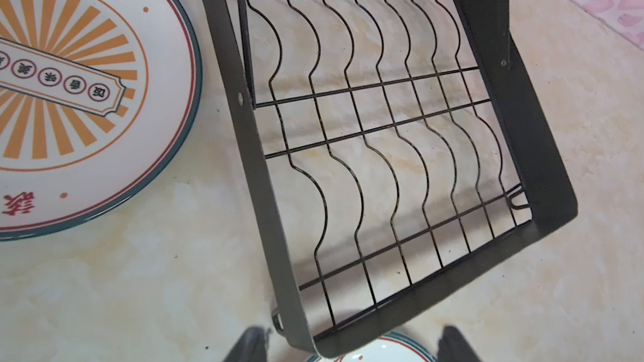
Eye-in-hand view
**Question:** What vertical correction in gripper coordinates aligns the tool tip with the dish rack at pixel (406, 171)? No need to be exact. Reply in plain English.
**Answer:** Move the gripper 10 centimeters down.

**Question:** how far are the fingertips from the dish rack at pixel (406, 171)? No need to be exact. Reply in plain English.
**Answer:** That's about 26 centimeters.

